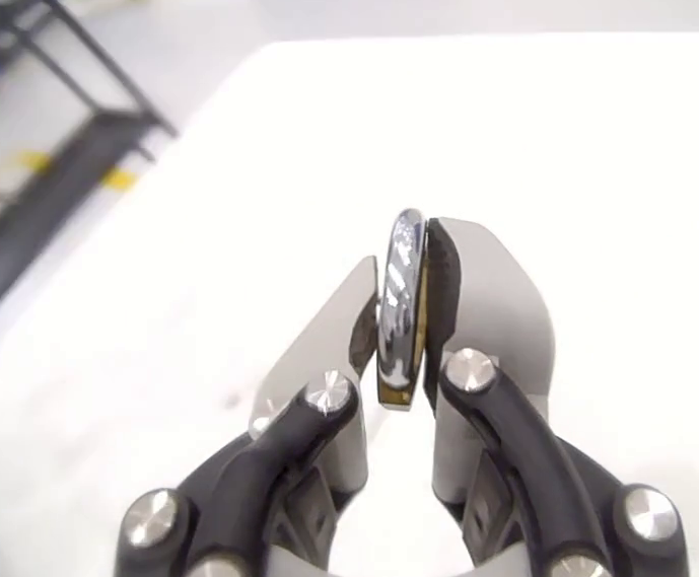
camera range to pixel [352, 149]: 0.451 metres
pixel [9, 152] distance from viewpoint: 2.853 metres
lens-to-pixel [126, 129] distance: 1.305 metres
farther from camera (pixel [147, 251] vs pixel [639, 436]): pixel [147, 251]
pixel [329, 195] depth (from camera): 0.433 metres
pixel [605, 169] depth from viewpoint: 0.307 metres
